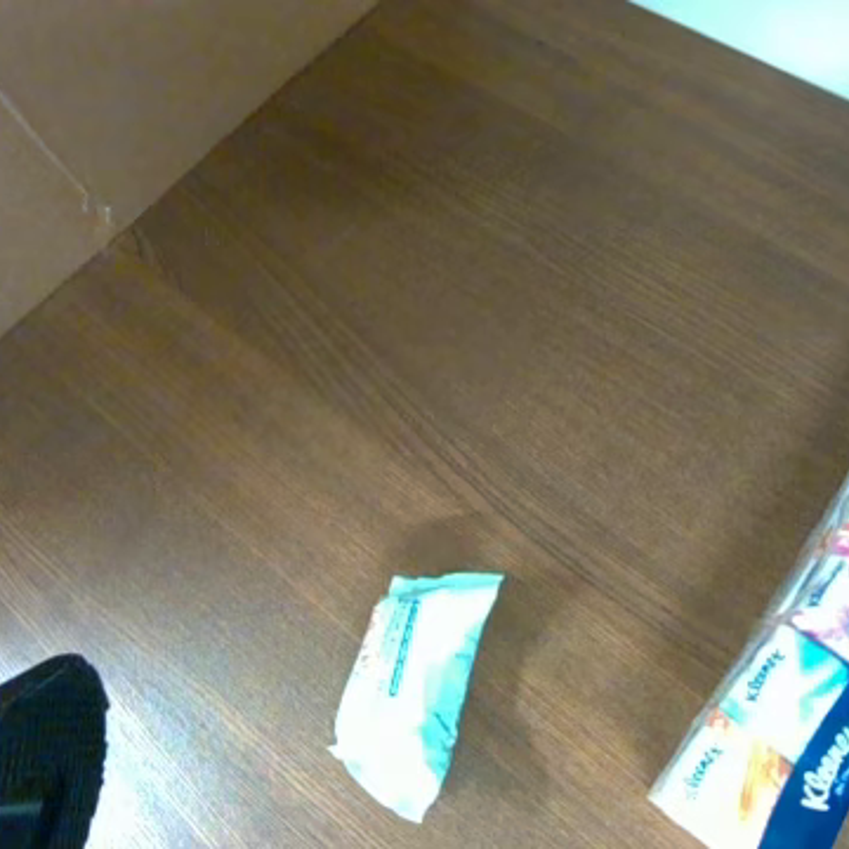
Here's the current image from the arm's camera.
Question: If the arm is centered on the small white-and-teal wipes pack at pixel column 406, row 685 and needs to be centered on the long Kleenex tissue pack at pixel column 758, row 781, does it move right or left in the camera view?
Answer: Right

Question: If every pixel's x is replaced by image width minus x, does the long Kleenex tissue pack at pixel column 758, row 781 then sit to the right or left of the small white-and-teal wipes pack at pixel column 406, row 685?
Answer: Left

